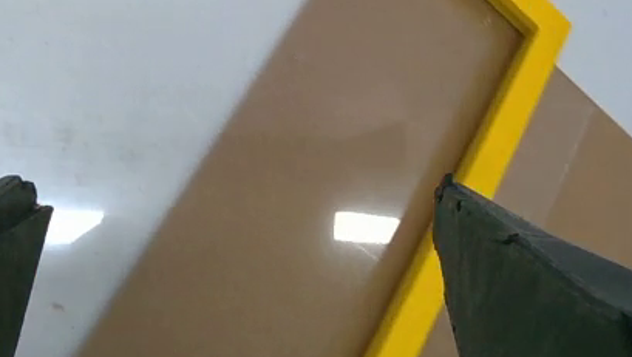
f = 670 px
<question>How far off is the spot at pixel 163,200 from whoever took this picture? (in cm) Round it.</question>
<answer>From the viewpoint of this photo, the spot at pixel 163,200 is 31 cm away.</answer>
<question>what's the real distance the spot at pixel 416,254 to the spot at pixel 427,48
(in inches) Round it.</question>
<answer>distance from the spot at pixel 416,254 to the spot at pixel 427,48 is roughly 5 in</answer>
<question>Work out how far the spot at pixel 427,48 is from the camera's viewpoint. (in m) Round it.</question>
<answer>Measured from the camera, the spot at pixel 427,48 is 0.39 m away.</answer>
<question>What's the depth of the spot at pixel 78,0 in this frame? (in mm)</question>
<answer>The distance from the camera to the spot at pixel 78,0 is 299 mm.</answer>
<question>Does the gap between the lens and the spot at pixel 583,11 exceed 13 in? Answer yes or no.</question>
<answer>Yes.</answer>
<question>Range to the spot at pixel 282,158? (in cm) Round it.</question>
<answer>Along the camera's viewing axis, the spot at pixel 282,158 is 34 cm out.</answer>
